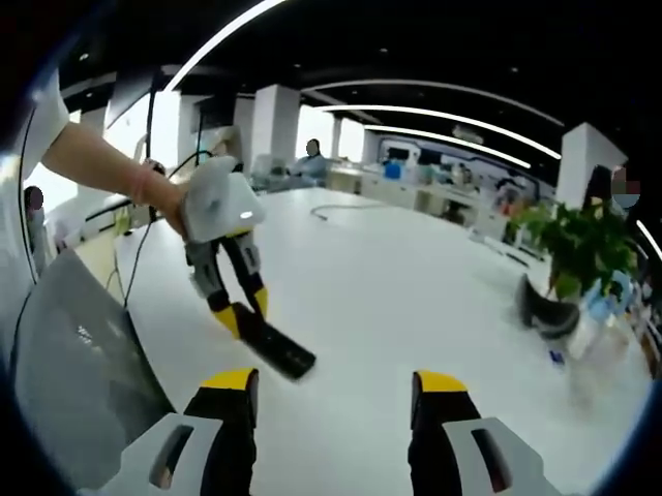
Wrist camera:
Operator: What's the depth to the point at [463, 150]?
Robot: around 395.5 centimeters
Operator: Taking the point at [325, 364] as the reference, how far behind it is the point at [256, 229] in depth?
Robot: around 35.1 centimeters
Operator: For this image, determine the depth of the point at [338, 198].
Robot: around 108.4 centimeters
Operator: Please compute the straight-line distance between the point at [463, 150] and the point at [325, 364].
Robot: around 563.8 centimeters
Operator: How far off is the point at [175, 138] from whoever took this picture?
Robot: around 243.0 centimeters
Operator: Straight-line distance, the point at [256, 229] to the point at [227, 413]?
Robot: around 57.7 centimeters
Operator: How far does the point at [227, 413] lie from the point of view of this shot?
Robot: around 6.3 centimeters
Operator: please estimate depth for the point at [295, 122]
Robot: around 342.8 centimeters
